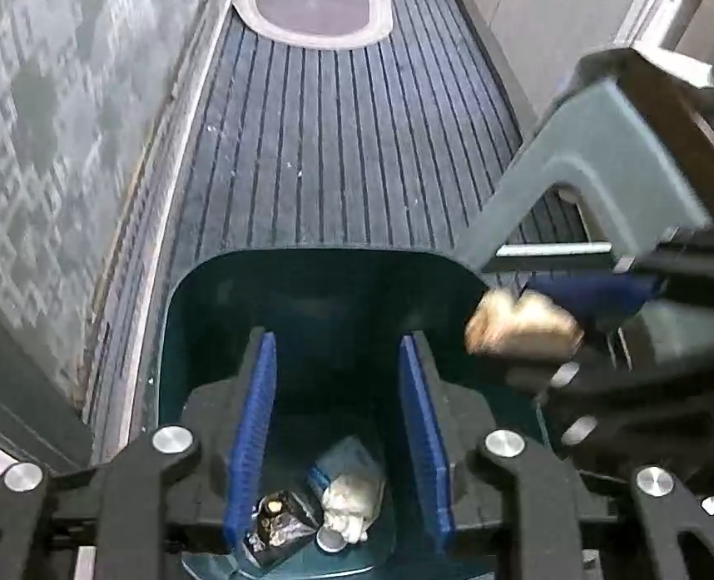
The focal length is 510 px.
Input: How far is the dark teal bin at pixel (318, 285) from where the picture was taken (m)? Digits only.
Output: 0.368
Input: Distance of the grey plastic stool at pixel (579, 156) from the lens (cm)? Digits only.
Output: 30.2
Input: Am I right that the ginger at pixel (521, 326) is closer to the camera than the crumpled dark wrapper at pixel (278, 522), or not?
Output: yes
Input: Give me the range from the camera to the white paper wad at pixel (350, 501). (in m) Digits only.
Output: 0.479
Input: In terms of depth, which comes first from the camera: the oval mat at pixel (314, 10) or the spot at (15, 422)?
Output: spot at (15, 422)
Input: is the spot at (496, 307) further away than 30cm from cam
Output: no
